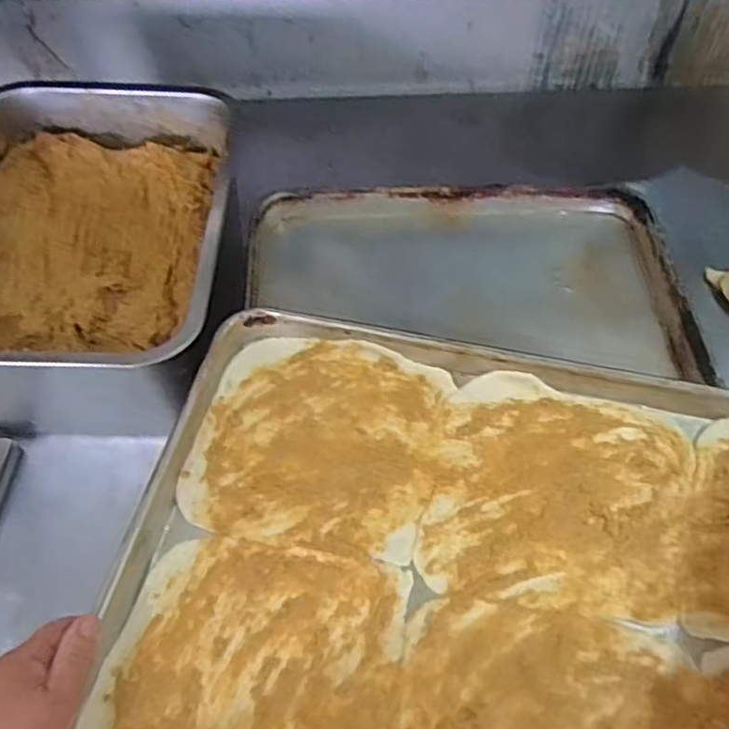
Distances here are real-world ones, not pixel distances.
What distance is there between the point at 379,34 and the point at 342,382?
65.2 centimetres

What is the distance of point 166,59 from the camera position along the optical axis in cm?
95.6

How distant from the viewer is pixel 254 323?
0.563 meters

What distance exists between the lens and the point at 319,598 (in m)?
0.433

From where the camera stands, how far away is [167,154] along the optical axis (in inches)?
29.29

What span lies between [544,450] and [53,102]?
61.2cm

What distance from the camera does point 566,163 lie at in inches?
40.09

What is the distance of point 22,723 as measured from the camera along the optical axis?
13.64 inches

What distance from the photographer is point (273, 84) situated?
100.4 cm

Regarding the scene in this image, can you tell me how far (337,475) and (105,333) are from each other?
0.918 feet

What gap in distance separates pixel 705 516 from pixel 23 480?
0.588 meters

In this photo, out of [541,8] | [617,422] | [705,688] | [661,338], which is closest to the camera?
[705,688]

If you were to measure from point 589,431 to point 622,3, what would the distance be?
2.352 ft

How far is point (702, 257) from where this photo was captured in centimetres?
81.0

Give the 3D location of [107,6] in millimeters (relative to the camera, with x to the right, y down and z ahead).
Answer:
(-324, -450, 917)

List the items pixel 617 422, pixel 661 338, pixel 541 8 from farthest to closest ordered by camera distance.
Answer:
pixel 541 8, pixel 661 338, pixel 617 422

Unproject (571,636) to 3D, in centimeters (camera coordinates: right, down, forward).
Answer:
(13.9, 18.2, 41.3)

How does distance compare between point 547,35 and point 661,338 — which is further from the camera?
point 547,35

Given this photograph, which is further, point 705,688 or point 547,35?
point 547,35

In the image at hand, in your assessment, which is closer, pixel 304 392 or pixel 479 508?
pixel 479 508

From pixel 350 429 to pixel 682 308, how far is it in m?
0.333

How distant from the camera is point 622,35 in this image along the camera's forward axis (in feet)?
3.192

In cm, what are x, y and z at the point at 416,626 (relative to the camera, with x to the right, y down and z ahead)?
(3.6, 17.7, 42.2)
